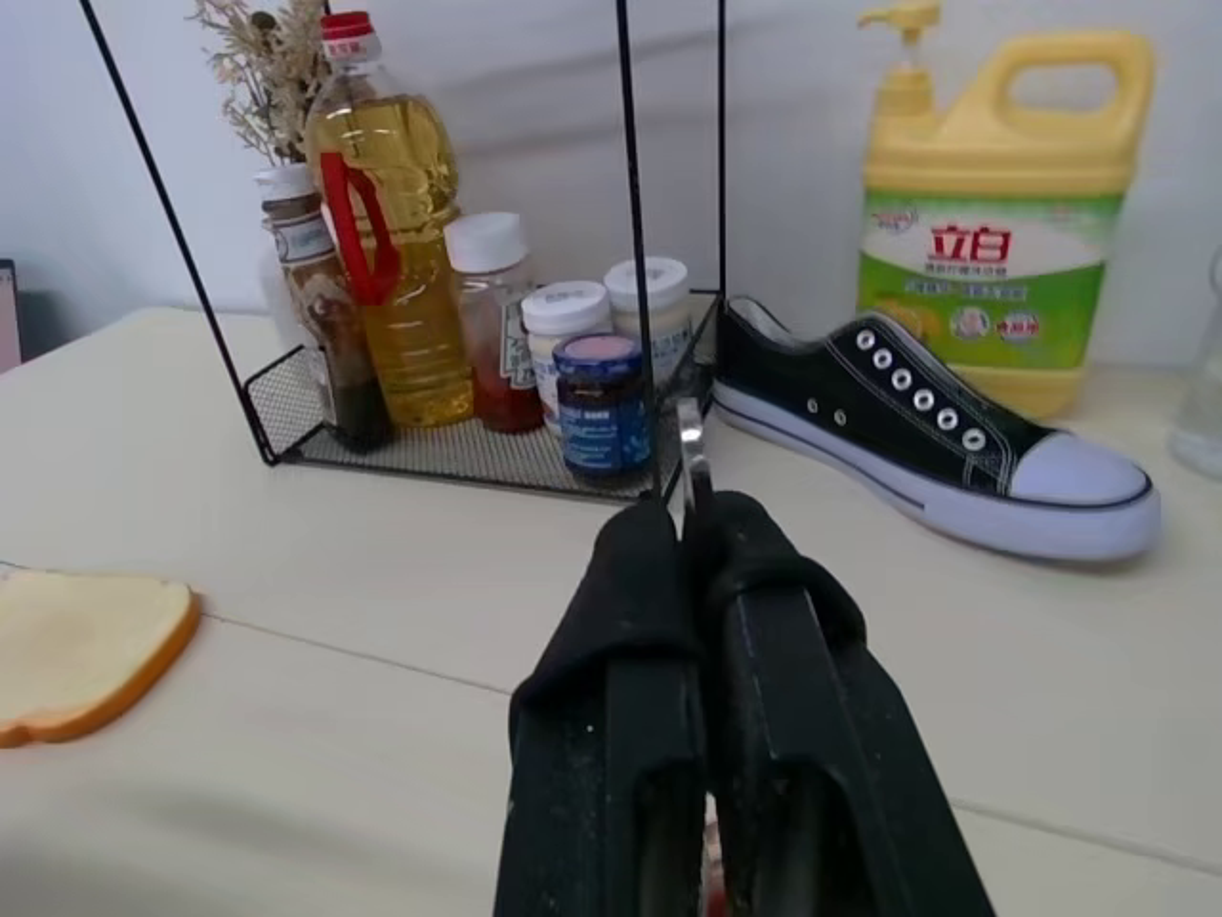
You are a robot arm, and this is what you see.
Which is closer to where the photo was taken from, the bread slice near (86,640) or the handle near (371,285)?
bread slice
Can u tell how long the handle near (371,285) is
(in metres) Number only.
0.093
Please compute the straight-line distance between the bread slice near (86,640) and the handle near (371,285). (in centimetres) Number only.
25.8
